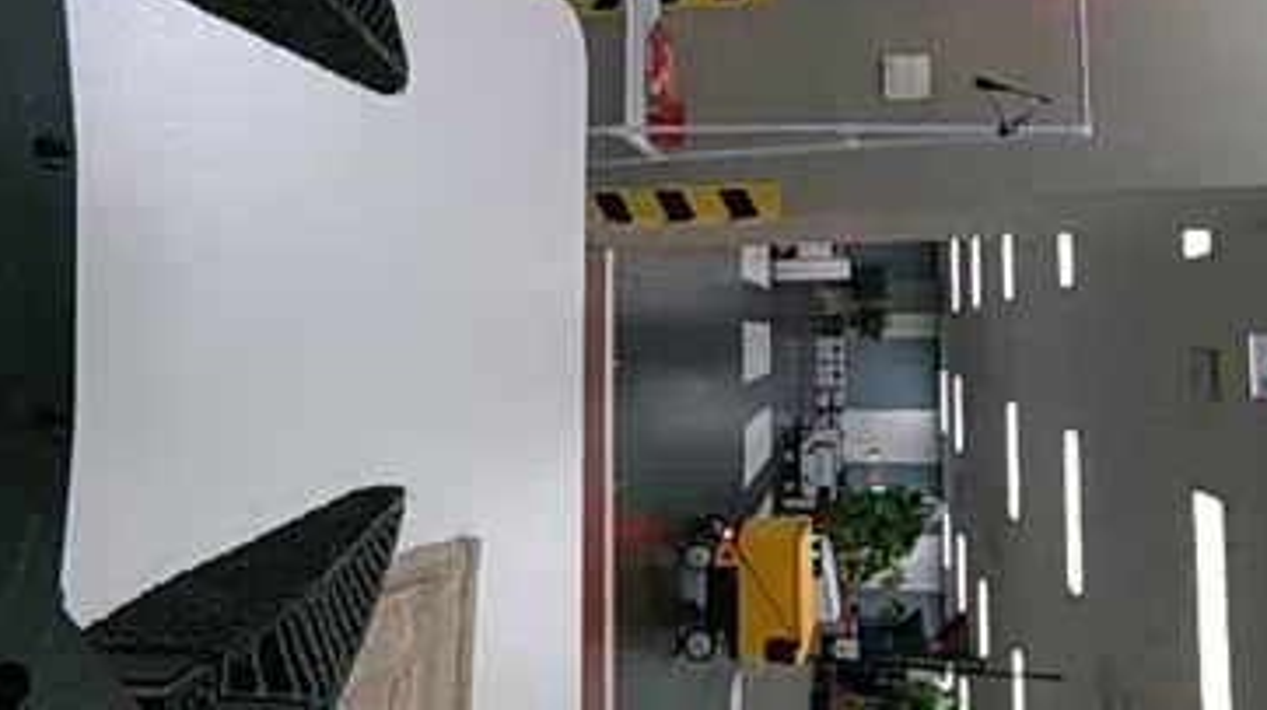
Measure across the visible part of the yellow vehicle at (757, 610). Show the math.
Actual span ~ 77.1 cm
Edge pixels: (757, 519), (757, 662)
Apparent span = 662 - 519 = 143 px
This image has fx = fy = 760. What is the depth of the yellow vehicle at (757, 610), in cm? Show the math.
Distance from the camera = focal length * actual span / apparent span = 760 * 77.1 / 143 = 409.8 cm
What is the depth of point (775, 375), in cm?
912.9
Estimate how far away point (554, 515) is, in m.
0.545
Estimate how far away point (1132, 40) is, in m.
1.979
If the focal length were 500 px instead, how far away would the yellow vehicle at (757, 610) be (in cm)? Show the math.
Distance from the camera = focal length * actual span / apparent span = 500 * 77.1 / 143 = 269.6 cm
